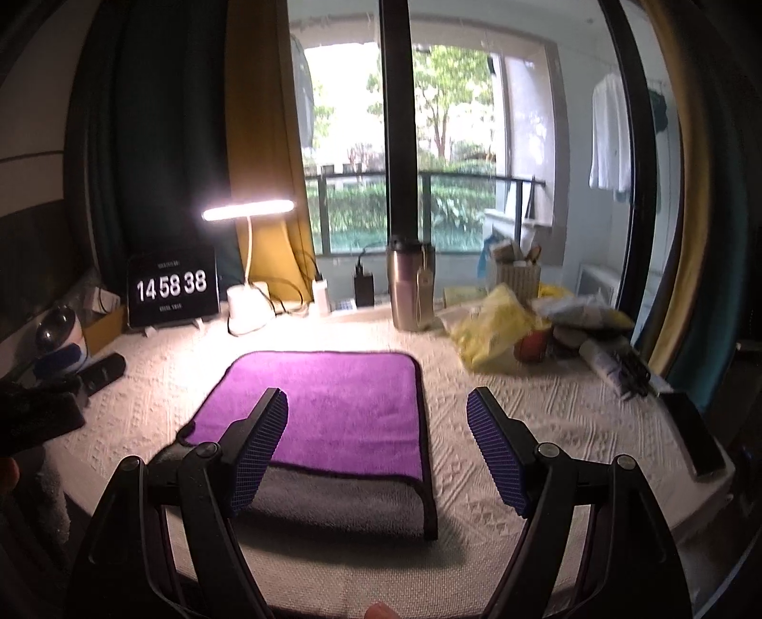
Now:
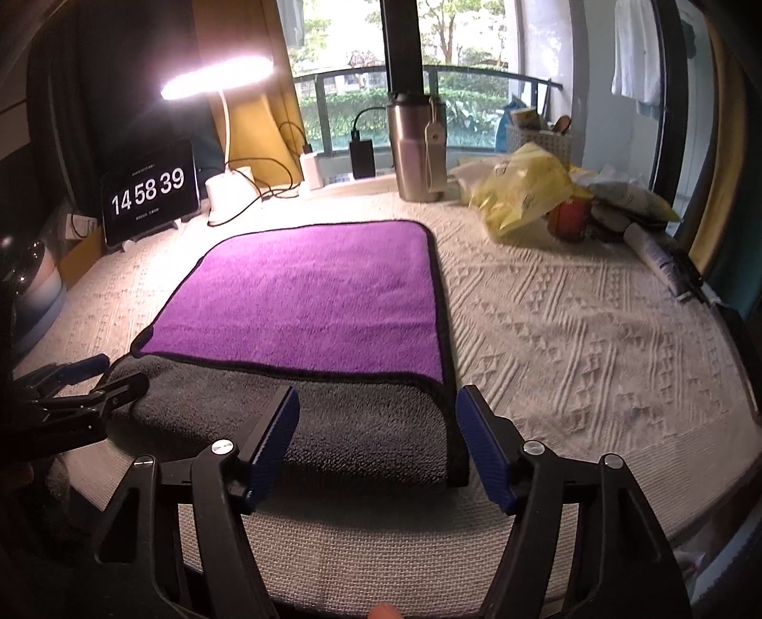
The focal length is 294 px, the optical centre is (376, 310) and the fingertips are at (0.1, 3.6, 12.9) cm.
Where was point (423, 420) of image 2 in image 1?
[409, 502]
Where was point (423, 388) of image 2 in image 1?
[409, 483]
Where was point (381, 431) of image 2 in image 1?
[383, 508]
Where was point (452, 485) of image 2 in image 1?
[427, 539]
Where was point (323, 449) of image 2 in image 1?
[347, 518]
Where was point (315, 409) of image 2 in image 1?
[339, 495]
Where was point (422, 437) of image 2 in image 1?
[408, 512]
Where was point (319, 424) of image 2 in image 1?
[343, 504]
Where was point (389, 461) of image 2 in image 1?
[388, 525]
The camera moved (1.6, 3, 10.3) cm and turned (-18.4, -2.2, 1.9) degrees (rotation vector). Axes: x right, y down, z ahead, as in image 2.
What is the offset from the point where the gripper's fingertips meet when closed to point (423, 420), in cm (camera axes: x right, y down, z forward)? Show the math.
Same point in image 1: (409, 502)
Lens distortion: too large to triangulate
Estimated depth ~ 15.0 cm
Right of the camera ~ 2.5 cm
Down from the camera ~ 5.9 cm
Offset = (right, down, depth) - fingertips = (2.5, 5.9, 15.0) - (0.1, 3.6, 12.9) = (2.4, 2.3, 2.1) cm
Between the fingers? no
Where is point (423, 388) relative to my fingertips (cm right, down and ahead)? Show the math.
Same point in image 1: (409, 483)
Lens distortion: too large to triangulate
Estimated depth ~ 17.1 cm
Right of the camera ~ 2.8 cm
Down from the camera ~ 4.7 cm
Offset = (right, down, depth) - fingertips = (2.8, 4.7, 17.1) - (0.1, 3.6, 12.9) = (2.7, 1.1, 4.2) cm
Between the fingers? no
